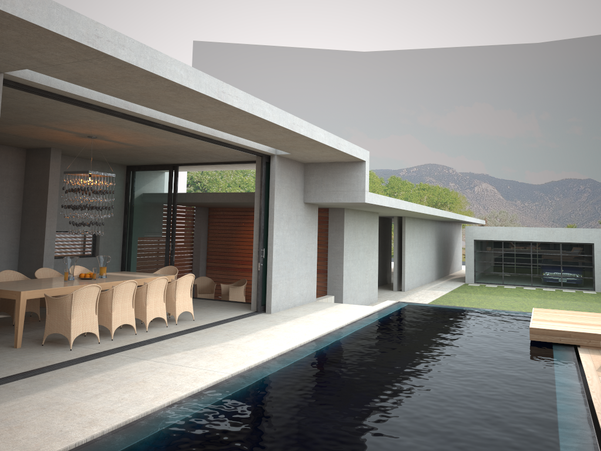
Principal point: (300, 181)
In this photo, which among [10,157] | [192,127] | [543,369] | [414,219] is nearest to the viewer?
[543,369]

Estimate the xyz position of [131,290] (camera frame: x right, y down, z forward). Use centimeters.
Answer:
(-262, 168, 802)

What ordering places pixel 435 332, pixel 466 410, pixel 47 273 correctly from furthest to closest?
pixel 47 273, pixel 435 332, pixel 466 410

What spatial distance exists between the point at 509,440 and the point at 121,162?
11.0m

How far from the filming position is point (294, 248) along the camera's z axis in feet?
38.0

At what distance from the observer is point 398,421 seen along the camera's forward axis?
477 centimetres

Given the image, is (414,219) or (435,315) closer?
(435,315)

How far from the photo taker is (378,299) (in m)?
17.9

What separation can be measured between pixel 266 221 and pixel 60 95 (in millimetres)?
5462

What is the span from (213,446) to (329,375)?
2342 mm

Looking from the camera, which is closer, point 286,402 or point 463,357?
point 286,402

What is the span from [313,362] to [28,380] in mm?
3348

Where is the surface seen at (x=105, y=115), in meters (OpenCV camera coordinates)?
(-2.77, -0.95, 7.37)

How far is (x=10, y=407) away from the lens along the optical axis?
4850 millimetres

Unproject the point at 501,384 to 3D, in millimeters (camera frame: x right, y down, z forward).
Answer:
(2342, 2357, 6042)

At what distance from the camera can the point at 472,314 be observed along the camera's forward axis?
36.8ft

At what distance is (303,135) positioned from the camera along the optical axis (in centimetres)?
860

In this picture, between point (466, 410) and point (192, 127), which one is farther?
point (192, 127)

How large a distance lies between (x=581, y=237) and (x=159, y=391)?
900 inches

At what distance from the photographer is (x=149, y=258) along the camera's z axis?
13005 millimetres

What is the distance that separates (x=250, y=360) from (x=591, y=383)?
4161 millimetres

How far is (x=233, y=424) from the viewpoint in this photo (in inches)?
181

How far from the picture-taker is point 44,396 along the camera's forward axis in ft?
17.0
